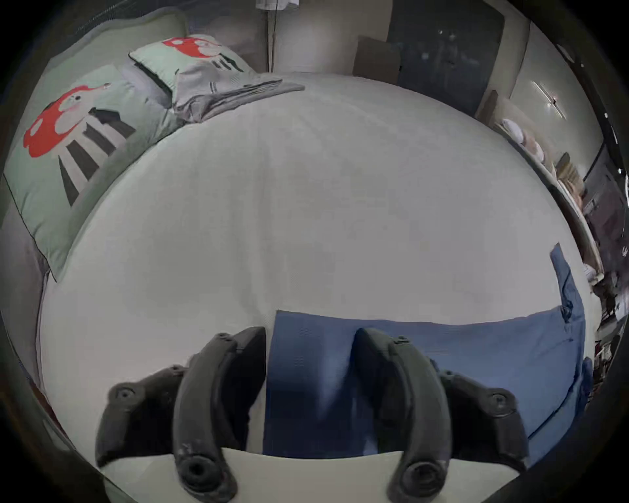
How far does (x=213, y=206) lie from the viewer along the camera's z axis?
15.6 cm

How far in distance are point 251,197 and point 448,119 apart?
2.299 ft

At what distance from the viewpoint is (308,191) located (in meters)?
0.168

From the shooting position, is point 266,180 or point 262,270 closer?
point 262,270

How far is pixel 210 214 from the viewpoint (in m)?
0.152

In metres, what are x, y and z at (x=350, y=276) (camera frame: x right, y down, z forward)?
(0.025, 0.018, 0.128)

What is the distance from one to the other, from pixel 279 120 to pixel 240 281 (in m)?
0.275

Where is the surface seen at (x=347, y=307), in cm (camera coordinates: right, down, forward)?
(2.1, 3.7, 11.7)

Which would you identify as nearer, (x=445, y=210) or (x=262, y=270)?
(x=262, y=270)

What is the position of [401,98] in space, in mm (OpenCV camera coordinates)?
(293, -518, 446)

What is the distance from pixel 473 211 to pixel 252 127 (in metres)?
0.337

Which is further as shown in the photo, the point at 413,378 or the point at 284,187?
the point at 284,187

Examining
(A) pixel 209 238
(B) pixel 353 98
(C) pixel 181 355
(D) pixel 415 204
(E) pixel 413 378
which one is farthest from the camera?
(B) pixel 353 98

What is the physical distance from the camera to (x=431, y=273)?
0.130 metres

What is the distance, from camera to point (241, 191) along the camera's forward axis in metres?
0.166

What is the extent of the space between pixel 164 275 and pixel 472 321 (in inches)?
10.09

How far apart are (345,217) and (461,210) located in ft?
0.486

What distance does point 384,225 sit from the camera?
15.2cm

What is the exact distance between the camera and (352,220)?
15.3 centimetres

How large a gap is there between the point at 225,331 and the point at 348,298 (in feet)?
0.277

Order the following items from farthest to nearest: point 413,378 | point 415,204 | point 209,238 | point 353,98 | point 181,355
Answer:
point 353,98, point 415,204, point 209,238, point 181,355, point 413,378

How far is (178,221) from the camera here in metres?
0.147

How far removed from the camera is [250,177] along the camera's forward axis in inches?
6.96
